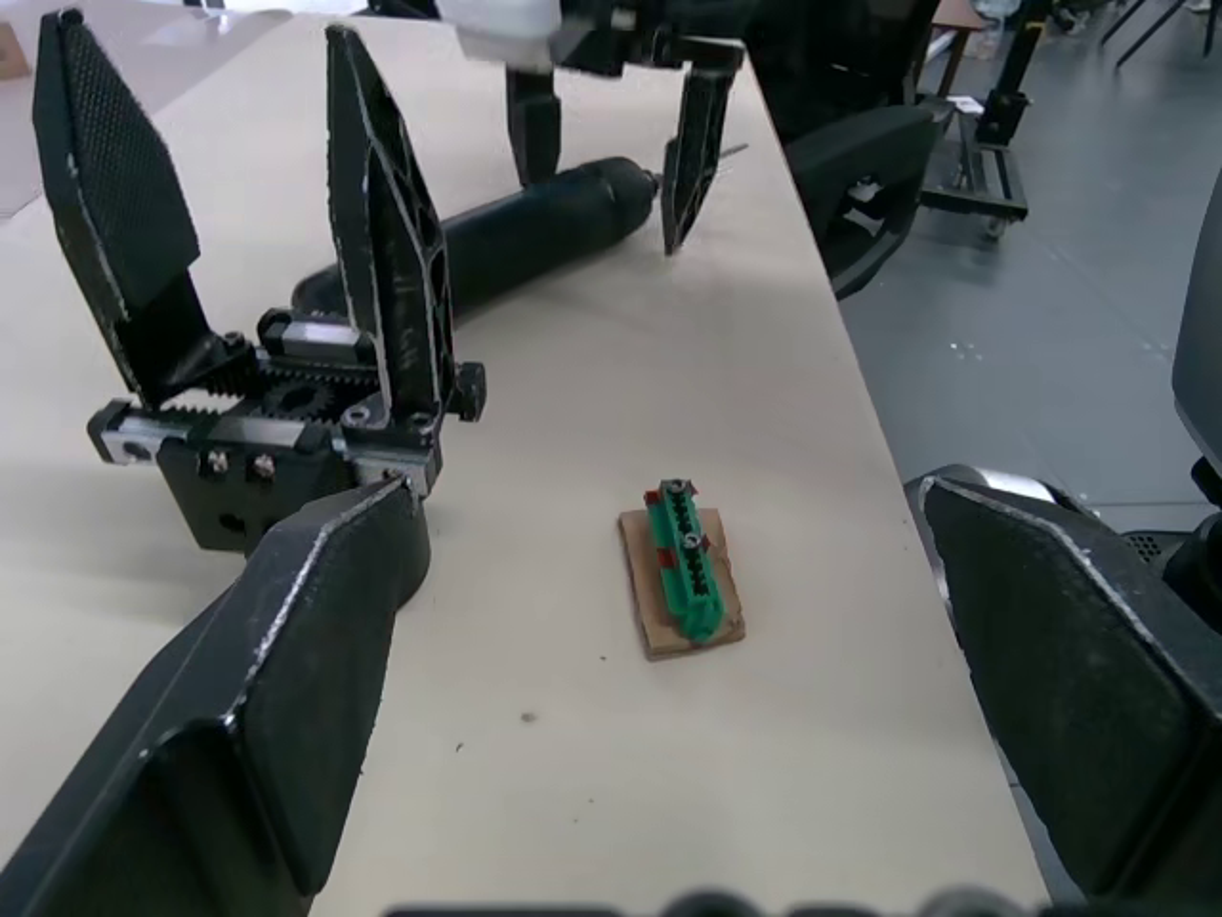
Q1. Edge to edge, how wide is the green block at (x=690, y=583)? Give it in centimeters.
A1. roughly 1.3 cm

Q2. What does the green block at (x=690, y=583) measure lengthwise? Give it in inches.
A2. Looks like 1.9 in.

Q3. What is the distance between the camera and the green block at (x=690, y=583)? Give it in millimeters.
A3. 196 mm.

